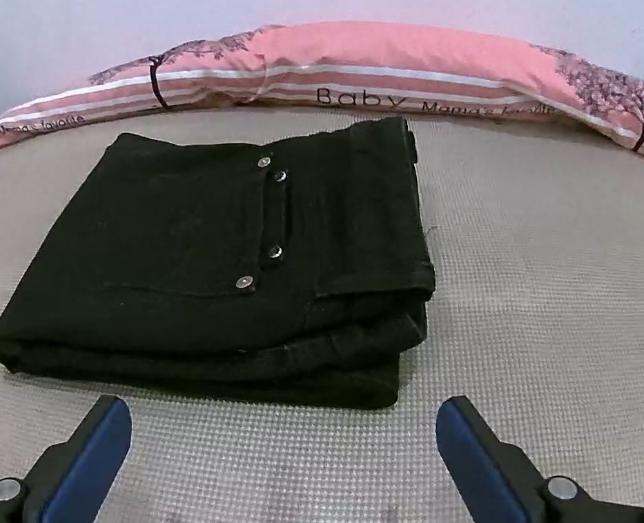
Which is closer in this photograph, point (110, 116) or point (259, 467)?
point (259, 467)

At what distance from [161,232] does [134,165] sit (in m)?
0.084

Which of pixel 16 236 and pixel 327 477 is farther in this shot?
pixel 16 236

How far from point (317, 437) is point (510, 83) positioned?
0.391 m

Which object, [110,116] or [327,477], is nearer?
[327,477]

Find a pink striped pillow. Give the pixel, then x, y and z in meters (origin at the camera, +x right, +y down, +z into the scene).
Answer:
(390,72), at (0.073, -0.195, 0.405)

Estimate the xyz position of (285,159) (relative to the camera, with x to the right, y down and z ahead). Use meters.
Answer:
(-0.025, -0.072, 0.293)

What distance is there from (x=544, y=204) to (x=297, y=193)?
21.7cm

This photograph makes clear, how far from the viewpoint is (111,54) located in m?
0.607

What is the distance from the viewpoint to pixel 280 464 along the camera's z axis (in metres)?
0.189

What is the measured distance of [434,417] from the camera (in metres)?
0.204

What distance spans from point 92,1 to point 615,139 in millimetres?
797

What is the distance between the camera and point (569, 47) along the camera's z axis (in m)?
0.502

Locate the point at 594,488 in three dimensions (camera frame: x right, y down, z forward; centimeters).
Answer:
(14.4, 11.2, 16.2)

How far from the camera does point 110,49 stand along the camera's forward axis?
601 mm

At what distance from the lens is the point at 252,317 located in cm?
20.8

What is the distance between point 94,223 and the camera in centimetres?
28.0

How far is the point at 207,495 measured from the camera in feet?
0.578
